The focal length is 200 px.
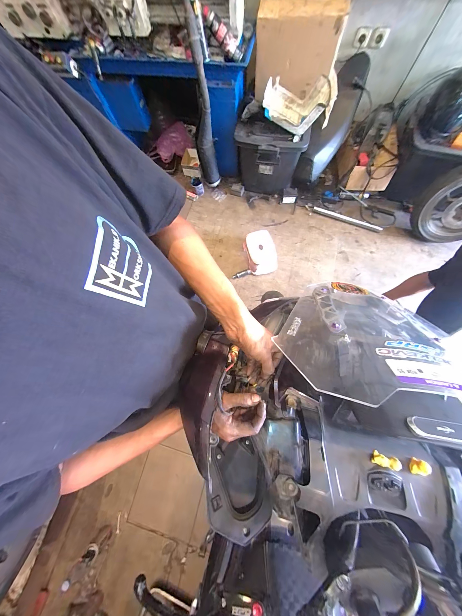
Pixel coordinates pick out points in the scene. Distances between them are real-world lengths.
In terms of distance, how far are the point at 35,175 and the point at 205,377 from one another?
29.6 centimetres

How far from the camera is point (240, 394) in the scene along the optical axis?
0.33m

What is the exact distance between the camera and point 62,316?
0.16 meters

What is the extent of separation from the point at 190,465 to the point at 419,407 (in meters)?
1.49

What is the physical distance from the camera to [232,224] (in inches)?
68.03

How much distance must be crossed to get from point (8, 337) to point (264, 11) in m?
2.03

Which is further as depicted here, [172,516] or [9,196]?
[172,516]

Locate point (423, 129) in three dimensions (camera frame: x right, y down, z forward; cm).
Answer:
(118.5, -110.4, 123.6)

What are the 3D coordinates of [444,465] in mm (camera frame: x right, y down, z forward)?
(311, 229, 291)

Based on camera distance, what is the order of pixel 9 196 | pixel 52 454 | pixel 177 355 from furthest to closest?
pixel 177 355, pixel 52 454, pixel 9 196

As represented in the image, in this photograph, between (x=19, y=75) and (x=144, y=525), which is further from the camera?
(x=144, y=525)

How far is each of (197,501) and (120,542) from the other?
1.606 ft

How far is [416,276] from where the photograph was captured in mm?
1100

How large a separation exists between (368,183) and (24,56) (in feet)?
6.36

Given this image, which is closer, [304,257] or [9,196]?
[9,196]

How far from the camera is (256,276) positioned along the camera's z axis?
5.074 ft

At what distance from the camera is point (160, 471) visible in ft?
4.27

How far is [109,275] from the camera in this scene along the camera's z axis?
197mm

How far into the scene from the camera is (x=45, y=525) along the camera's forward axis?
1276mm

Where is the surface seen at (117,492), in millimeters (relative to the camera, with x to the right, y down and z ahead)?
(-711, 1162, 1259)

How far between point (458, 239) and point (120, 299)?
2141 millimetres

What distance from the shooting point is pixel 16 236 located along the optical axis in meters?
0.13

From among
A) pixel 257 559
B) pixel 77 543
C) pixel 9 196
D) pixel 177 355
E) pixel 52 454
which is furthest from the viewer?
pixel 77 543
